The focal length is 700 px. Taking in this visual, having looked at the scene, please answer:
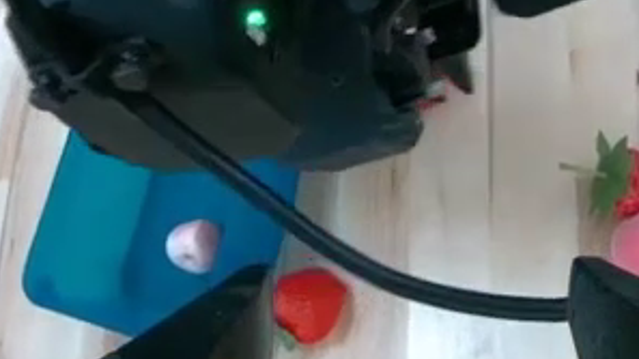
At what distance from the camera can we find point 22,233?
1.641 ft

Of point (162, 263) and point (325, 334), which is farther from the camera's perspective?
point (162, 263)

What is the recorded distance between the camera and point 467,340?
34.9 centimetres

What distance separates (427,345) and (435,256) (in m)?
0.05

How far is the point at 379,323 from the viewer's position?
37.1 centimetres

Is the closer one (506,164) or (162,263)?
(506,164)

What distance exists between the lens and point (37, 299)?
40.9 cm

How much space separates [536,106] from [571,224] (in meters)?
0.07

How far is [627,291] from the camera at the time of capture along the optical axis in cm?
8.9

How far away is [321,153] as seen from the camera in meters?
0.24

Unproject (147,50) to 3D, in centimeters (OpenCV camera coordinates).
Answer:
(-3.9, -2.9, 15.9)

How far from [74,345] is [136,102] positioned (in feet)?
1.08

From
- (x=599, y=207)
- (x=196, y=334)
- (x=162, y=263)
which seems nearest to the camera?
(x=196, y=334)

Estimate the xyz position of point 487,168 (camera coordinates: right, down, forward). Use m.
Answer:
(0.089, -0.006, 0.366)

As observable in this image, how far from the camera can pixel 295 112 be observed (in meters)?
0.19

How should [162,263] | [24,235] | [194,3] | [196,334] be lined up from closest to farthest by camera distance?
1. [196,334]
2. [194,3]
3. [162,263]
4. [24,235]

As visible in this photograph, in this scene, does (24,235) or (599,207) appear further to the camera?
(24,235)

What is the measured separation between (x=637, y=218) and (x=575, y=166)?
4.8 cm

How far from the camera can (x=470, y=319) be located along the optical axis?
13.80 inches

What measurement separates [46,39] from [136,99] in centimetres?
2.5

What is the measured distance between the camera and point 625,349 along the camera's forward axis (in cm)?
8.6

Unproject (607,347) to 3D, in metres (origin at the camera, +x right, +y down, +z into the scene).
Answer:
(0.038, 0.022, 0.090)

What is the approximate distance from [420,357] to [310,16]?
203 millimetres
